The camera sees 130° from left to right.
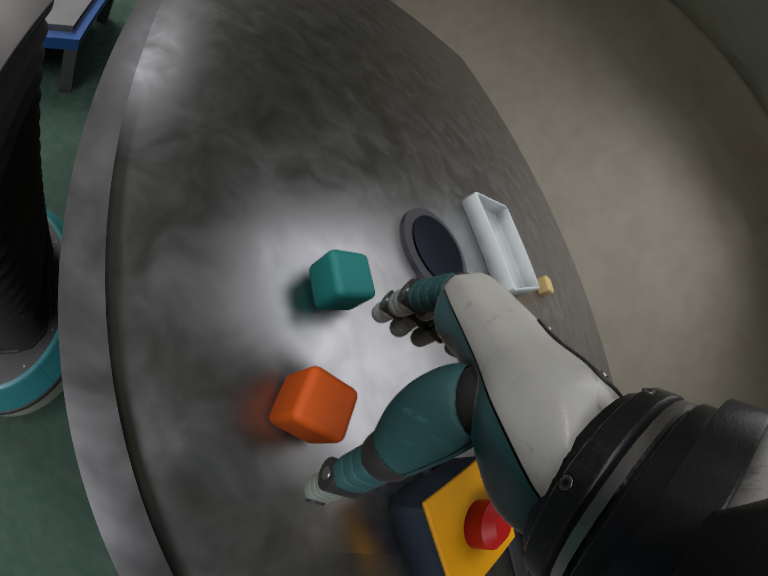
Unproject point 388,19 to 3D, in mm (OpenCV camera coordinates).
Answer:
(14, -855, 841)

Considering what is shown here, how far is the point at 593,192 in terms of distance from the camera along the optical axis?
9.840 ft

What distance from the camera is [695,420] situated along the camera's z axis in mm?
42

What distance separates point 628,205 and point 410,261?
3.503 m

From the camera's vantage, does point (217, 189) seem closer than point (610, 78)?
Yes

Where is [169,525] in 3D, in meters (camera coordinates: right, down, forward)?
(-0.122, 0.135, 0.131)

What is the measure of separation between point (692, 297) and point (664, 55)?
8.676 ft

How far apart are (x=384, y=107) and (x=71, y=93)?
141.0 cm

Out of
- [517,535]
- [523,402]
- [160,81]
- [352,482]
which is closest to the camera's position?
[523,402]

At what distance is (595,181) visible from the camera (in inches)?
117.00

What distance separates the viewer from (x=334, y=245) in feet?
1.020

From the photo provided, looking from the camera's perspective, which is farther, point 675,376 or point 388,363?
point 675,376

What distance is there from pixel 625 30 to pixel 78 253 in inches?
187.80

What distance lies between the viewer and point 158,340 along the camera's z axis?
17.3 centimetres

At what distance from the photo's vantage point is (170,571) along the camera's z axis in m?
0.108

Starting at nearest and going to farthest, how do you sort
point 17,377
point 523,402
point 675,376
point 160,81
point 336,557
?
point 523,402 → point 336,557 → point 160,81 → point 17,377 → point 675,376

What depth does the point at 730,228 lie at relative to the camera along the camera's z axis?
1.981 meters

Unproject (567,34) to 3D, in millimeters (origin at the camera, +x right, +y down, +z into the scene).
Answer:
(2252, -3111, 2898)

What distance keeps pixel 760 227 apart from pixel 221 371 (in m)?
4.046

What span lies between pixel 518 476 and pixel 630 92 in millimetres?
4212

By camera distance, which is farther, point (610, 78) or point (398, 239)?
point (610, 78)

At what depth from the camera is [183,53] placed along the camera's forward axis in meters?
0.254

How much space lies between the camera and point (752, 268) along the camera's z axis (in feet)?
5.988
